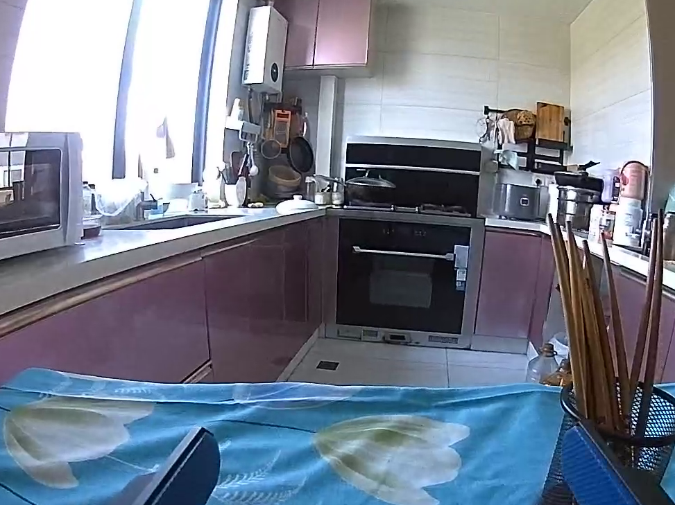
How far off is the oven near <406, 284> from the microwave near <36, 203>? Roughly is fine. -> ~7 ft
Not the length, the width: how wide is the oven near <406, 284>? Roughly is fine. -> It's about 3 ft across.
